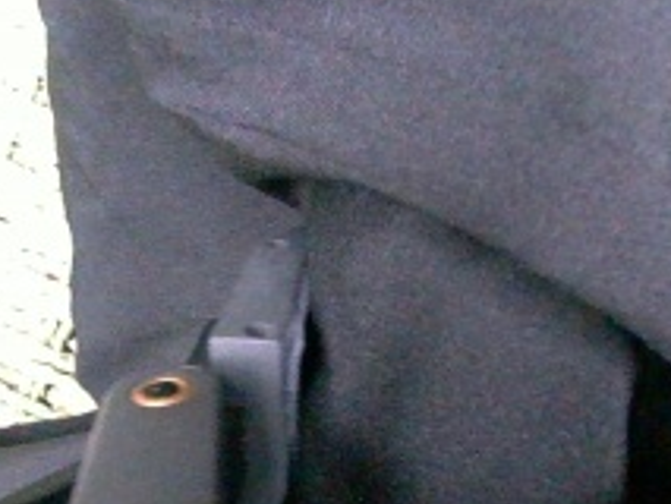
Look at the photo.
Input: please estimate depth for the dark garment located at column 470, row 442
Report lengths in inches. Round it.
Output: 3
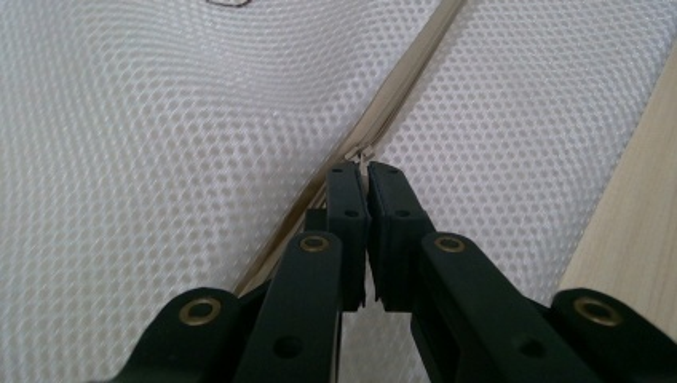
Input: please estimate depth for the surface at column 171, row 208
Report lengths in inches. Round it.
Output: 4
